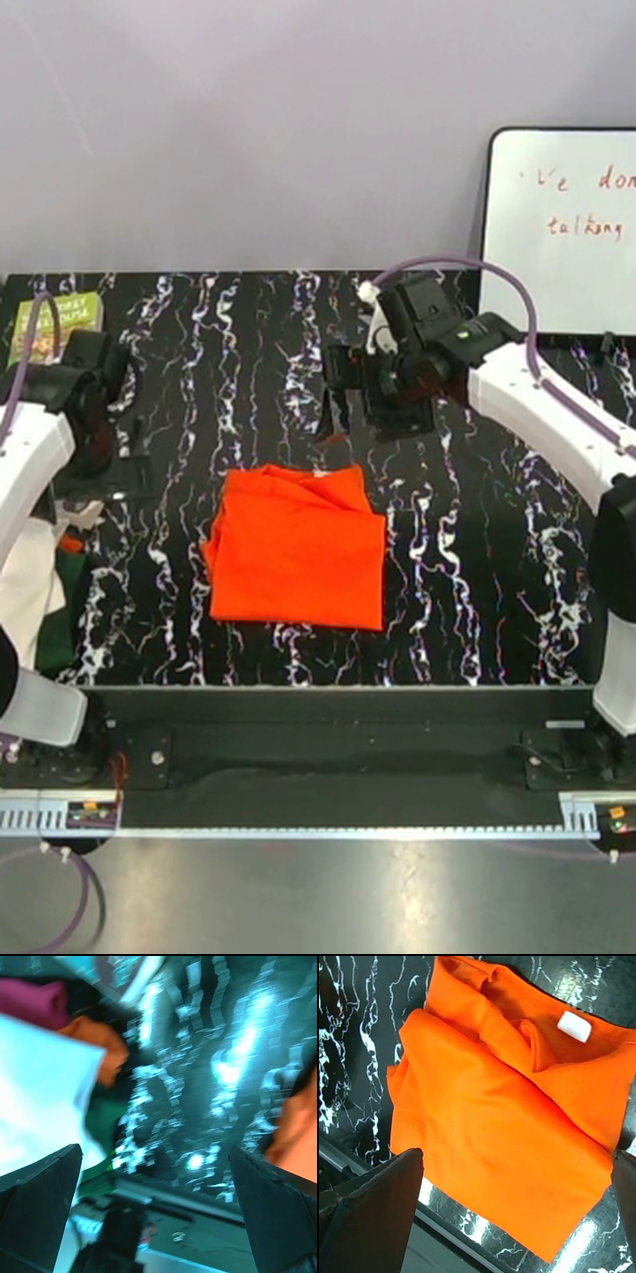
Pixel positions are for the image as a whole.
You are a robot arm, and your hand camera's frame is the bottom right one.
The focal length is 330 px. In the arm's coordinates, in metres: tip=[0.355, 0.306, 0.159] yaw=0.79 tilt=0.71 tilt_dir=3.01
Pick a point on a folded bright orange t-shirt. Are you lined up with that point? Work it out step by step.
Folded bright orange t-shirt: at (507, 1101)
Spot straight below the gripper: (583, 1098)
Offset right in the image ≈ -0.065 m
Offset up in the image ≈ -0.012 m
Image right, in the arm's axes = (cos(yaw), sin(yaw)) = (cos(0.79), sin(0.79)) = (0.704, 0.710)
Image up, in the arm's axes = (-sin(yaw), cos(yaw)) = (-0.710, 0.704)
Move = offset right × image right + offset up × image up = -0.065 × (0.704, 0.710) + (-0.012) × (-0.710, 0.704) = (-0.037, -0.055) m
New position = tip + move = (0.355, 0.306) + (-0.037, -0.055) = (0.318, 0.251) m
Length of the move = √((-0.037)² + (-0.055)²) = 0.066 m
Lined up (within 0.02 m)? 0.066 ≥ 0.02, so no
